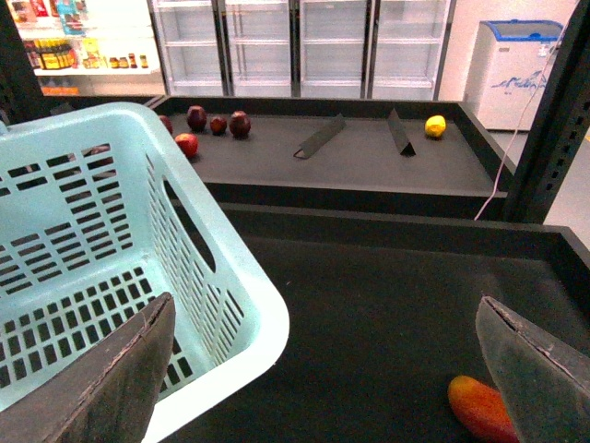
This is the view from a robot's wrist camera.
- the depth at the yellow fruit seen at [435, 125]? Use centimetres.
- That's 126.9cm.
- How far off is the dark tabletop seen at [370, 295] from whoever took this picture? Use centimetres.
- 68.2cm from the camera.
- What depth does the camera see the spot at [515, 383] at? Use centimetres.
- The spot at [515, 383] sits about 8.4cm away.
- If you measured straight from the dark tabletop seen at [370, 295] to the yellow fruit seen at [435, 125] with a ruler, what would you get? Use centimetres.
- 83.2cm or so.
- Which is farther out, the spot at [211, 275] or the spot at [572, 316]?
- The spot at [572, 316], by depth.
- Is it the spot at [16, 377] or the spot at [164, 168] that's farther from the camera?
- I'd go with the spot at [16, 377].
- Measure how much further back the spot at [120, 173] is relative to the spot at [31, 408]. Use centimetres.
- The spot at [120, 173] is farther by 31.2cm.
